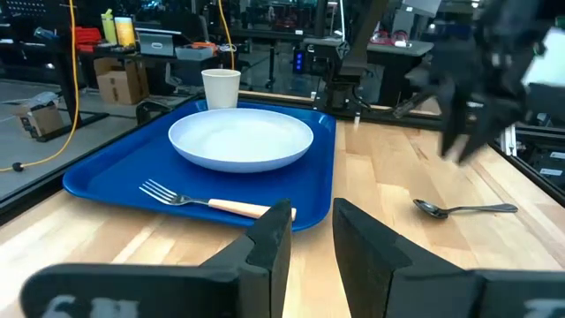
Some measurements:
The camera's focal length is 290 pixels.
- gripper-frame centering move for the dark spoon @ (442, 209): right by 20.1 centimetres, down by 13.6 centimetres
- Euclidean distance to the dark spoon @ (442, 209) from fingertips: 34.2 centimetres
